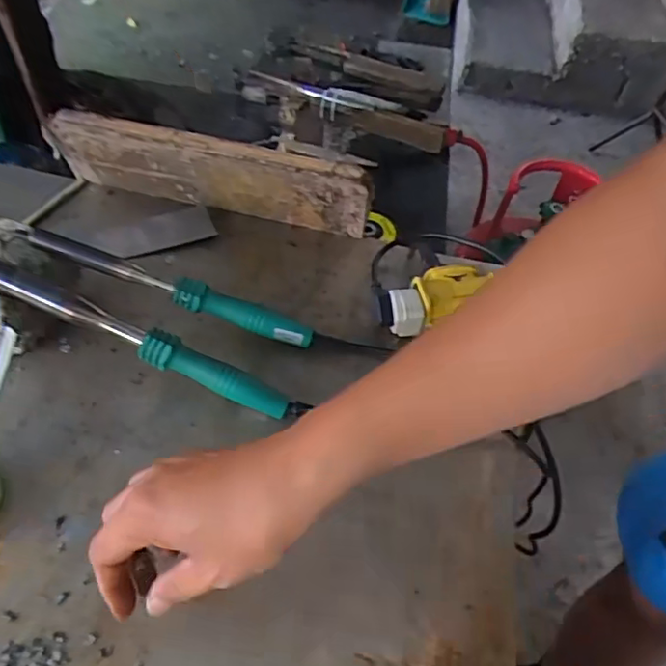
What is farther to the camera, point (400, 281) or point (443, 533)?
point (400, 281)

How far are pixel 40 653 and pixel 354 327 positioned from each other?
1.146 ft

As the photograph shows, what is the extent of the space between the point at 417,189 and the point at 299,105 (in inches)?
13.36

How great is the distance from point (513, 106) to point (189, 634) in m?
2.521

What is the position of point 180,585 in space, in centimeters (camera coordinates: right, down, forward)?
(-8.4, 13.9, 32.9)

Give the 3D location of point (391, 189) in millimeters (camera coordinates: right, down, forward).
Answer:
(112, -275, 1148)

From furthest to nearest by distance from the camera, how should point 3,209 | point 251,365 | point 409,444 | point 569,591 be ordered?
point 569,591
point 3,209
point 251,365
point 409,444

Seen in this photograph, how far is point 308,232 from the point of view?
0.651 metres

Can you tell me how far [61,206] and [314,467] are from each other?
48.2 centimetres

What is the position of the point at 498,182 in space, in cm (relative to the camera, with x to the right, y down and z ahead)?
(58.6, -53.1, 211.7)

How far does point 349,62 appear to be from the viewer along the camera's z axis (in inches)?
47.71

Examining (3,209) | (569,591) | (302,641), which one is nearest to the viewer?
(302,641)

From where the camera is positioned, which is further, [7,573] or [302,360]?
[302,360]

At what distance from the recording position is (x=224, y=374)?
1.593 ft

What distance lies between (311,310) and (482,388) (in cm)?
29.3

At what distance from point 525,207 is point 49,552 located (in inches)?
66.55

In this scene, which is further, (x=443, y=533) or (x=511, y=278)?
(x=443, y=533)

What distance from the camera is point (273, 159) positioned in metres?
0.568

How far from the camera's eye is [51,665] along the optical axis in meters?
0.376

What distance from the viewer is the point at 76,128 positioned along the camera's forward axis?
581mm

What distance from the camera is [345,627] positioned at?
405mm

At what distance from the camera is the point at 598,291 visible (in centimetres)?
29.4

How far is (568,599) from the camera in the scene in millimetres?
1184
